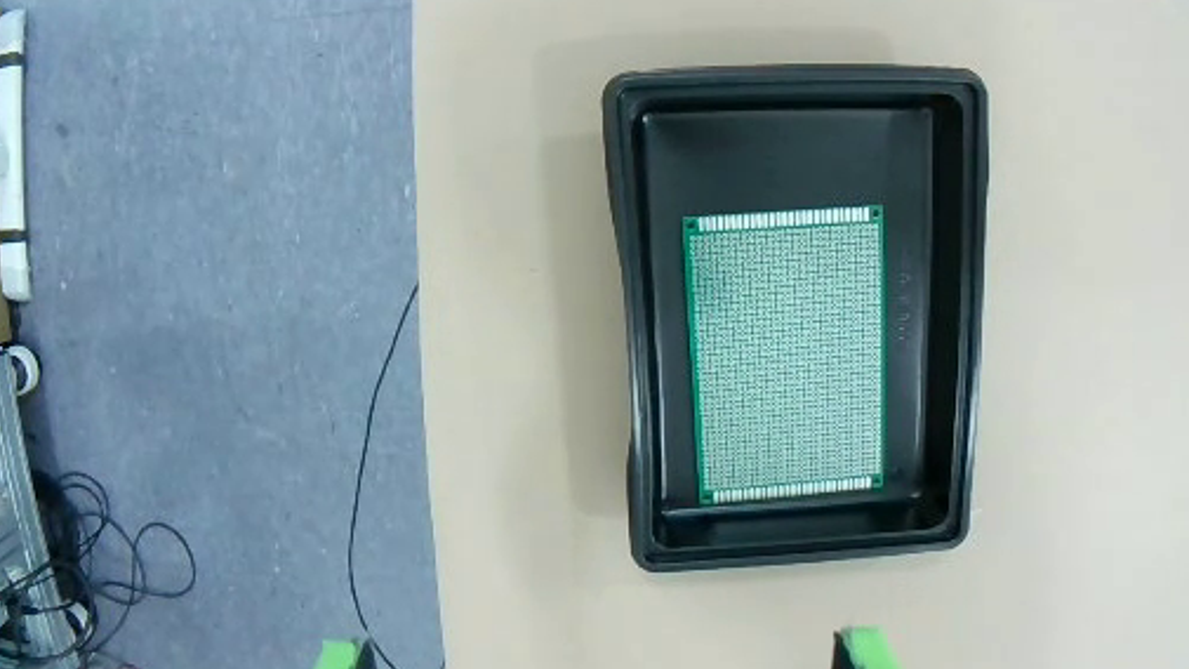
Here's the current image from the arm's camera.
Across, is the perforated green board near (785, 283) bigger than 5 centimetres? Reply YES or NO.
YES
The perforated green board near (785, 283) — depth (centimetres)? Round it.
32 centimetres
